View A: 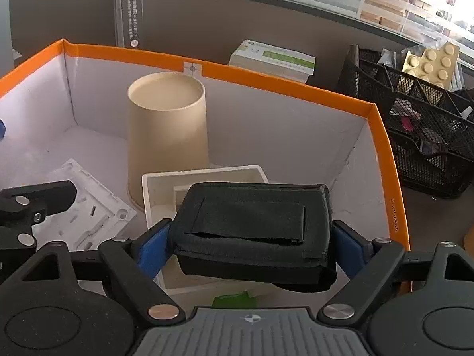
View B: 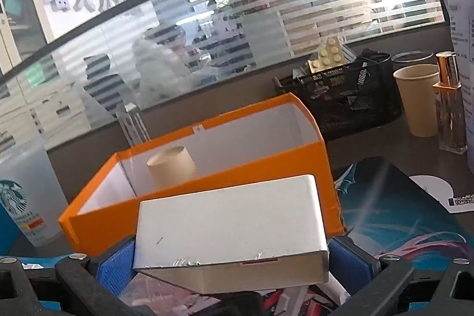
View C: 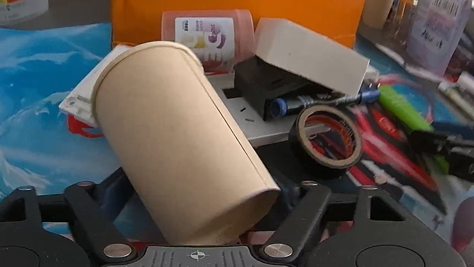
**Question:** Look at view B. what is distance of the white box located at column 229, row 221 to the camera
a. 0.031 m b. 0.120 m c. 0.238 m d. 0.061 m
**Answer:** b.

